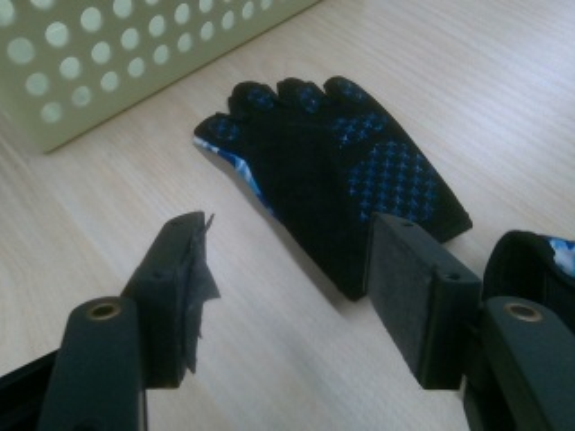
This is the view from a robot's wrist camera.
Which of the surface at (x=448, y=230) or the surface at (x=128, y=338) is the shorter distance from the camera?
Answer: the surface at (x=128, y=338)
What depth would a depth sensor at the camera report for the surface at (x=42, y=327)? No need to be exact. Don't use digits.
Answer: one hundred thirty-eight millimetres
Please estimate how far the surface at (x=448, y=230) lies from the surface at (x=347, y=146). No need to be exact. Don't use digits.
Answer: fifty-eight millimetres
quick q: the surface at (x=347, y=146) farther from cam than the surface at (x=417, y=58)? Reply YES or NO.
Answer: NO
